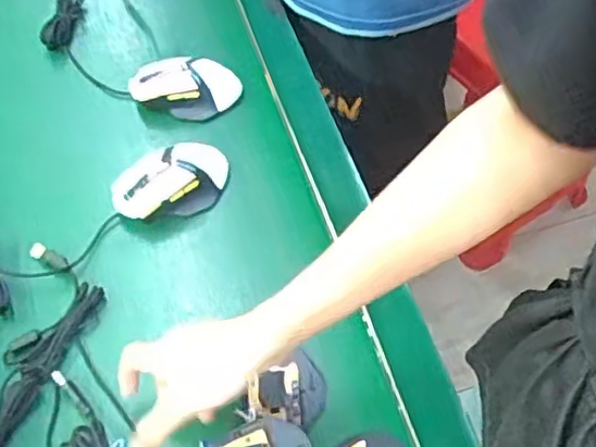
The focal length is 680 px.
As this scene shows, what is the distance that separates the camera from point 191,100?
0.76 m

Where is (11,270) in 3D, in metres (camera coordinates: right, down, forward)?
(-0.266, 0.043, 0.655)

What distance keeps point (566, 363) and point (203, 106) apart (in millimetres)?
509

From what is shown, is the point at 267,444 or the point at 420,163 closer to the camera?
the point at 420,163

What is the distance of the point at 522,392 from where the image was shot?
41.3 centimetres

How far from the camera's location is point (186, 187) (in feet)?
2.27

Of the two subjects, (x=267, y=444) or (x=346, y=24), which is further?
(x=346, y=24)

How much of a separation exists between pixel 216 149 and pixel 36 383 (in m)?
0.29

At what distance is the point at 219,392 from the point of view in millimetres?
491

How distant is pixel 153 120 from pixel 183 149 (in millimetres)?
97

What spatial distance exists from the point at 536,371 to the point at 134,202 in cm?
43.0

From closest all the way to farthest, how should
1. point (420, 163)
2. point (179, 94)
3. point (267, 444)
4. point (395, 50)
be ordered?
point (420, 163) < point (267, 444) < point (179, 94) < point (395, 50)

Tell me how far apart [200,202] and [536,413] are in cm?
41.6

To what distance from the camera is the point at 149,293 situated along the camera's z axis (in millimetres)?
664

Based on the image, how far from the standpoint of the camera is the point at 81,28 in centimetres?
84.9

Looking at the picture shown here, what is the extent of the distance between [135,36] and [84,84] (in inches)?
3.58

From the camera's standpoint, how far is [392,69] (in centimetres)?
95.1

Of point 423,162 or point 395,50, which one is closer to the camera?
point 423,162

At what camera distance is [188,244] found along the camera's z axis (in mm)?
698

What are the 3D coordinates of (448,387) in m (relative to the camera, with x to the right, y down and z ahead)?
(0.134, 0.146, 0.604)

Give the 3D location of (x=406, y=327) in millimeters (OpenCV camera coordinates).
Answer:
(99, 96, 624)

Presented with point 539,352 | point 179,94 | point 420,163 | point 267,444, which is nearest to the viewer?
point 539,352

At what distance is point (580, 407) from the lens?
36.5cm
